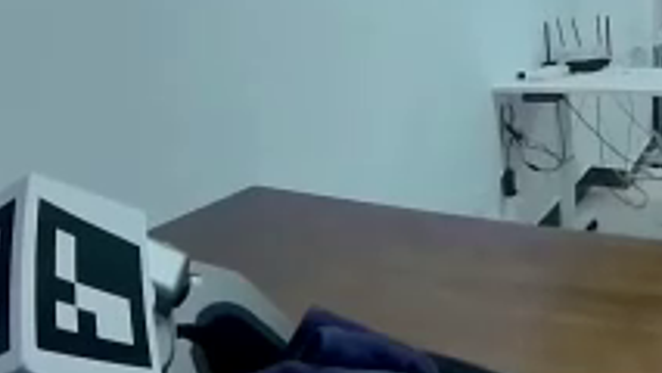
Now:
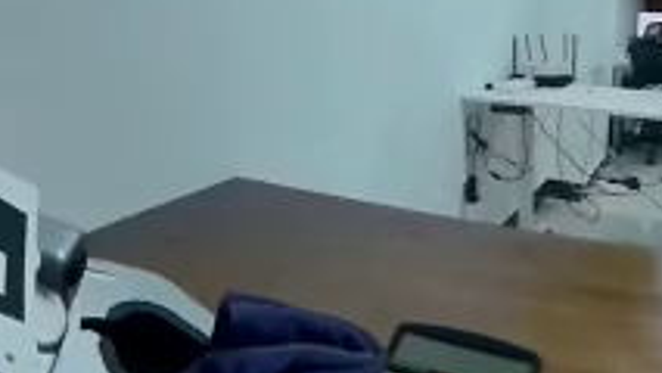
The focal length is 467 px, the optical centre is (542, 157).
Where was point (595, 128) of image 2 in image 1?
[635, 112]
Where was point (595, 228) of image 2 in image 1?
[643, 215]
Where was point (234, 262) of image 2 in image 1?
[277, 267]
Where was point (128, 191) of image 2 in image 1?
[167, 200]
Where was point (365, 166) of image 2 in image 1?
[404, 160]
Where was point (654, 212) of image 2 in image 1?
out of view
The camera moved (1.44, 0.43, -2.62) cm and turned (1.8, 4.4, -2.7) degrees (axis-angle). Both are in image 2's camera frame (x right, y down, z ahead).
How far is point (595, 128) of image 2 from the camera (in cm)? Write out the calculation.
Match in image 1: (635, 112)
Lens distortion: small
With the camera's turn undone = (635, 112) rotated by (-1.8, -4.4, 2.7) degrees = (600, 131)
Parallax in x = 600 - 595 = 5 px, too small to triangulate
Estimated depth ~ 306.5 cm
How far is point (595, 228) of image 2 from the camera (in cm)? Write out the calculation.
Match in image 1: (643, 215)
Lens distortion: small
With the camera's turn undone = (643, 215) rotated by (-1.8, -4.4, 2.7) degrees = (603, 233)
Parallax in x = 603 - 595 = 8 px, too small to triangulate
Estimated depth ~ 227.9 cm
